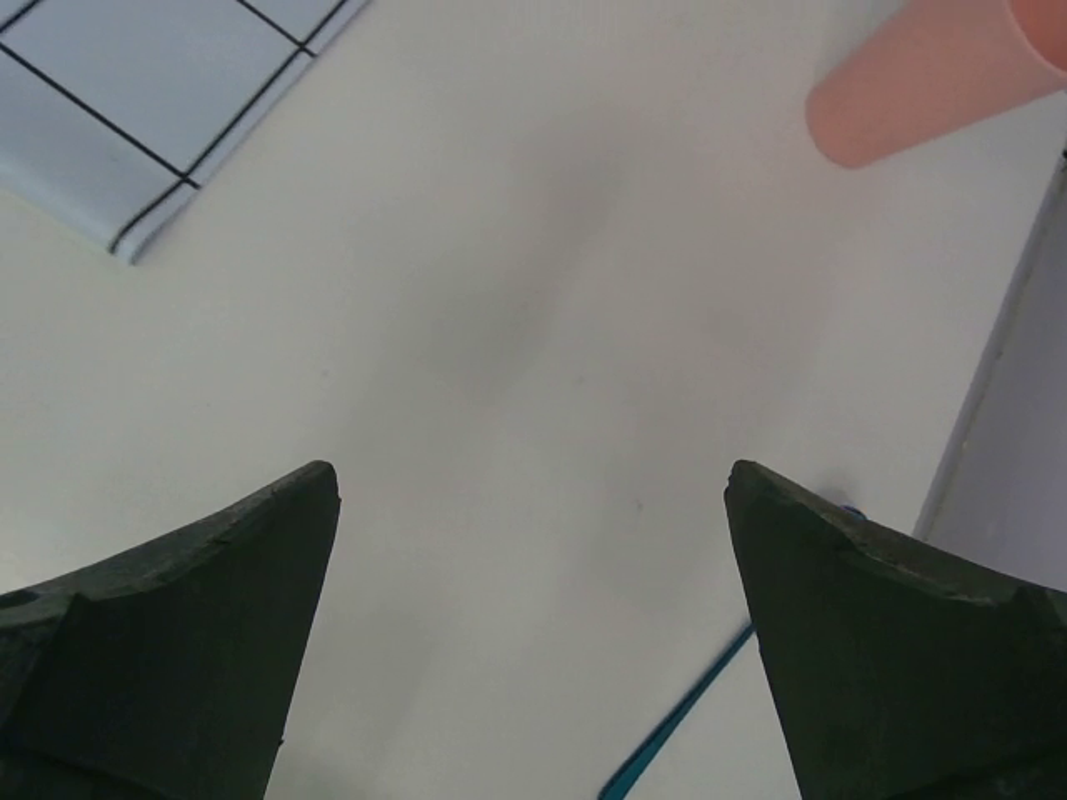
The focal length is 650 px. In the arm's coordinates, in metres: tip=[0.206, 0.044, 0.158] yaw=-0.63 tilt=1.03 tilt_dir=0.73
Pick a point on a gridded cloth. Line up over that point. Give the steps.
Gridded cloth: pixel (130, 95)
Going straight down, the gripper lands at: (417, 468)
Error right in the image ≈ -0.122 m
Error up in the image ≈ 0.154 m
Image right, in the arm's axes = (cos(yaw), sin(yaw)) = (cos(-0.63), sin(-0.63)) = (0.808, -0.589)
Image up, in the arm's axes = (-sin(yaw), cos(yaw)) = (0.589, 0.808)
Move = error right · image right + error up · image up = -0.122 · (0.808, -0.589) + 0.154 · (0.589, 0.808) = (-0.008, 0.196) m
Goal = tip + move = (0.206, 0.044) + (-0.008, 0.196) = (0.198, 0.240) m
Length of the move = √((-0.008)² + 0.196²) = 0.196 m
Already lined up (within 0.02 m)? 0.196 ≥ 0.02, so no
